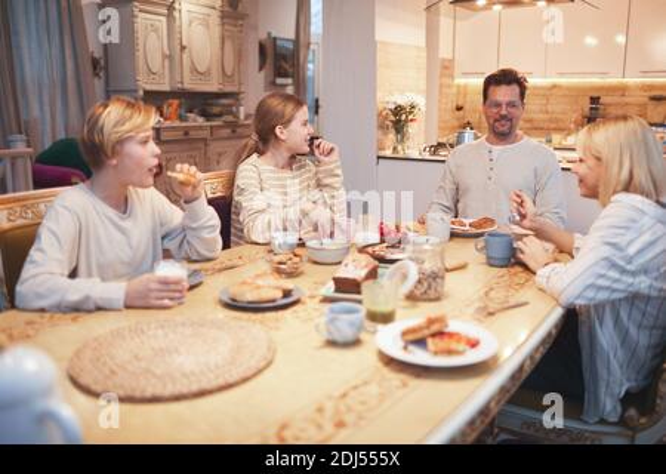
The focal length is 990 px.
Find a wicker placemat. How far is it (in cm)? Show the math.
Pixel: (170, 359)
Edge pixels: (68, 371), (274, 348)
Span in the image = sqrt((274 - 68)**2 + (371 - 348)**2) = 207 px
Actual span ~ 39.2 cm
Depth = focal length * actual span / span in the image = 990 * 39.2 / 207 = 187.5 cm
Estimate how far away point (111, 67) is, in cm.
651.2
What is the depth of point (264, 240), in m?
2.898
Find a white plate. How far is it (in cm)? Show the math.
Pixel: (428, 359)
Edge pixels: (375, 341), (498, 347)
Span in the image = sqrt((498 - 375)**2 + (347 - 341)**2) = 123 px
Actual span ~ 24.1 cm
Depth = focal length * actual span / span in the image = 990 * 24.1 / 123 = 194.0 cm
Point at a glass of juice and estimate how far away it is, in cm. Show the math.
Pixel: (379, 302)
Edge pixels: (373, 331), (382, 280)
Span in the image = sqrt((382 - 373)**2 + (331 - 280)**2) = 52 px
Actual span ~ 10.8 cm
Depth = focal length * actual span / span in the image = 990 * 10.8 / 52 = 205.6 cm
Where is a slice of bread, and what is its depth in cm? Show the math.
Pixel: (450, 344)
Edge pixels: (426, 344), (478, 342)
Span in the image = sqrt((478 - 426)**2 + (344 - 342)**2) = 52 px
Actual span ~ 10.1 cm
Depth = focal length * actual span / span in the image = 990 * 10.1 / 52 = 192.3 cm
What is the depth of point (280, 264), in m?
2.483
